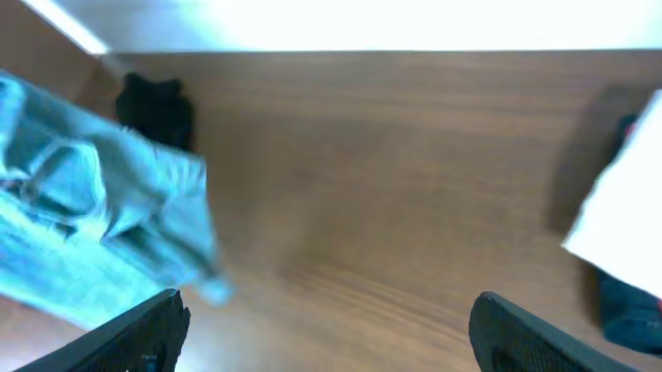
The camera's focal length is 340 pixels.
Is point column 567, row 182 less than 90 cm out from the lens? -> yes
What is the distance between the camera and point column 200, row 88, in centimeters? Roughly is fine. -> 72
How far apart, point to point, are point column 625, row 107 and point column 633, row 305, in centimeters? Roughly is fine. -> 25
